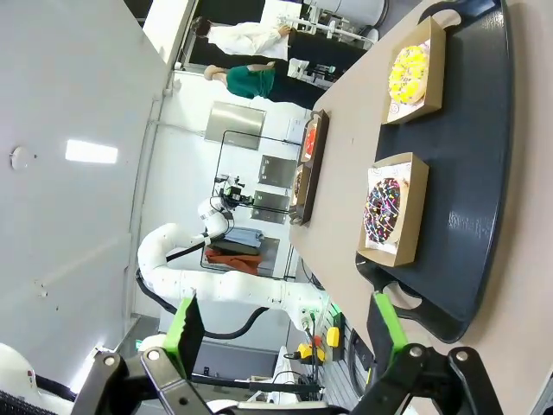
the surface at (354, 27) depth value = 3.04 metres
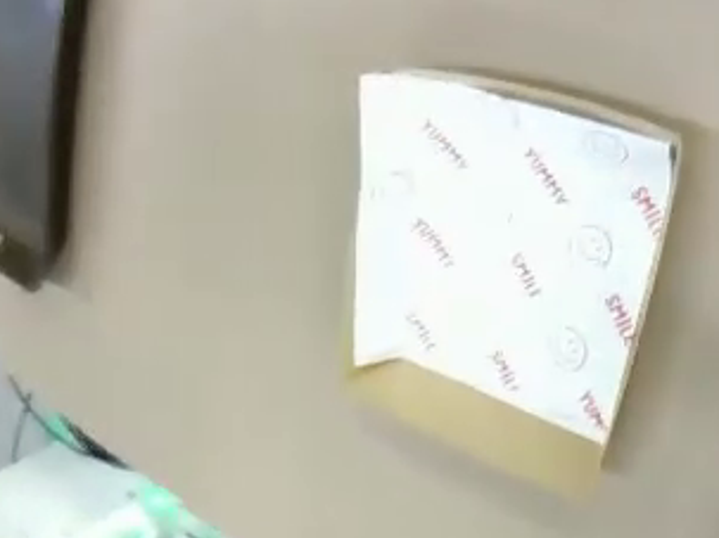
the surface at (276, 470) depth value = 0.46 metres
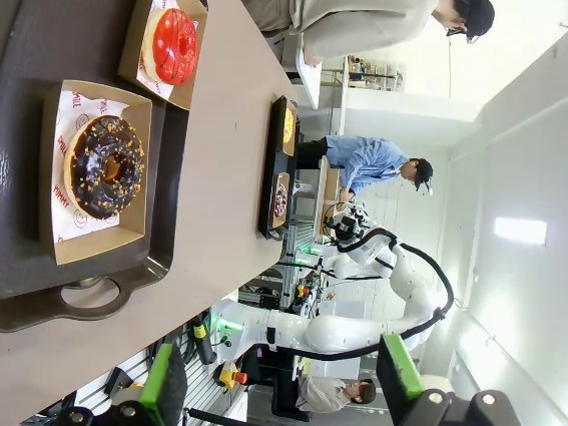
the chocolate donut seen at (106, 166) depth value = 0.30 metres
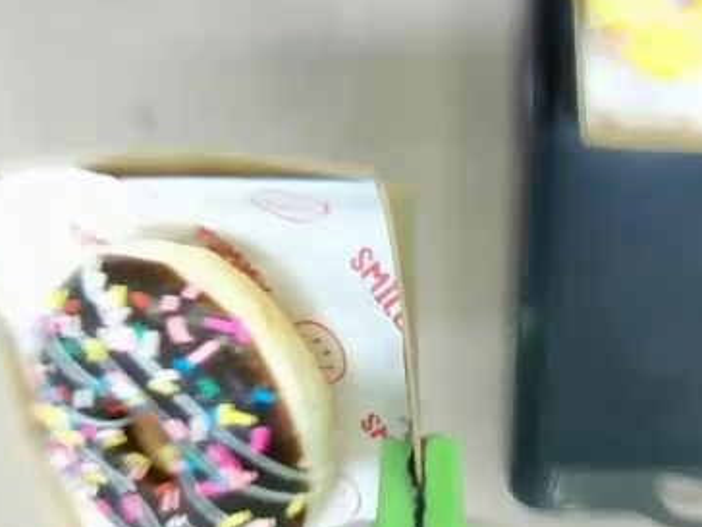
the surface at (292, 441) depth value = 0.14 metres
